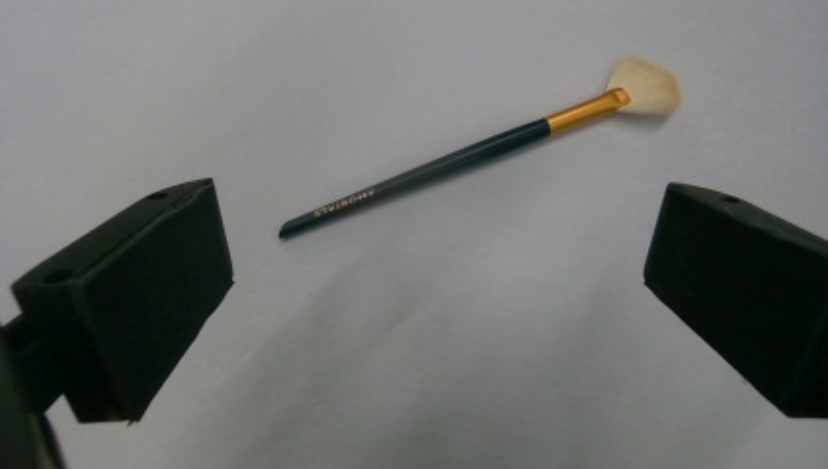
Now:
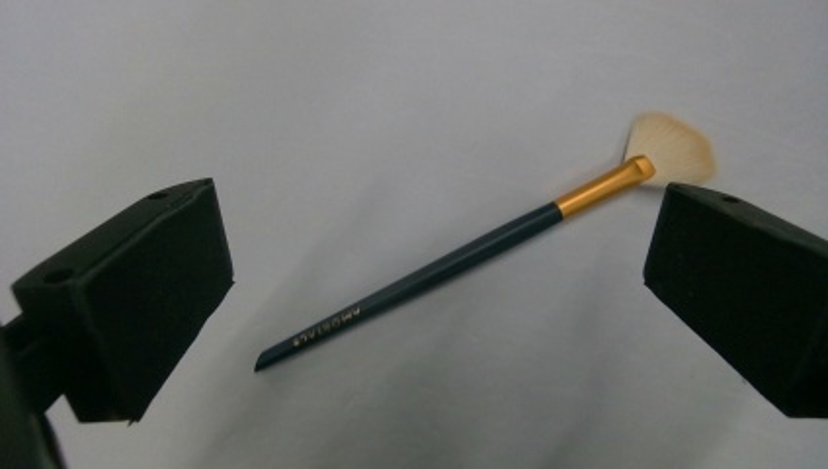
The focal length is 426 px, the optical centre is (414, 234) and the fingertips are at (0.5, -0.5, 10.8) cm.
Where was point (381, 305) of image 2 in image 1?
[392, 190]
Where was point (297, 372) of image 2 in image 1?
[318, 246]
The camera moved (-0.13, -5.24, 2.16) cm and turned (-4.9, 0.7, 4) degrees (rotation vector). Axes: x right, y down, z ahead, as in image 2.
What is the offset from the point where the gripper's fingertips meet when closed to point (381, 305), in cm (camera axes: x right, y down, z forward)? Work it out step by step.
Same point in image 1: (392, 190)
Lens distortion: small
With the camera's turn undone = (392, 190) rotated by (4.9, -0.7, -4) degrees = (382, 155)
Parallax in y = 155 - 305 = -150 px
Pixels from centre = 155 - 234 = -79 px
Depth = (focal length * move down - pixels from centre * move ahead) / parallax = (426 * (-5.24) - (-79) * 2.16) / (-150) = (-2232.24 - (-170.64)) / (-150) = -2061.6 / (-150) = 13.7 cm
Right of the camera = (x - centre x) * depth / focal length = (381 - 414) * 13.7 / 426 = -1.1 cm
Down from the camera = (y - centre y) * depth / focal length = (305 - 234) * 13.7 / 426 = 2.3 cm
Offset = (right, down, depth) - fingertips = (-1.1, 2.3, 13.7) - (0.5, -0.5, 10.8) = (-1.6, 2.8, 2.9) cm
Between the fingers? no
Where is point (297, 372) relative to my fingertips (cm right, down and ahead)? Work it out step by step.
Same point in image 1: (318, 246)
Lens distortion: small
With the camera's turn undone = (318, 246) rotated by (4.9, -0.7, -4) degrees = (312, 216)
Parallax in y = 216 - 372 = -156 px
Pixels from centre = 216 - 234 = -18 px
Depth = (focal length * move down - pixels from centre * move ahead) / parallax = (426 * (-5.24) - (-18) * 2.16) / (-156) = (-2232.24 - (-38.88)) / (-156) = -2193.36 / (-156) = 14.1 cm
Right of the camera = (x - centre x) * depth / focal length = (297 - 414) * 14.1 / 426 = -3.9 cm
Down from the camera = (y - centre y) * depth / focal length = (372 - 234) * 14.1 / 426 = 4.6 cm
Offset = (right, down, depth) - fingertips = (-3.9, 4.6, 14.1) - (0.5, -0.5, 10.8) = (-4.4, 5.1, 3.3) cm
Between the fingers? no
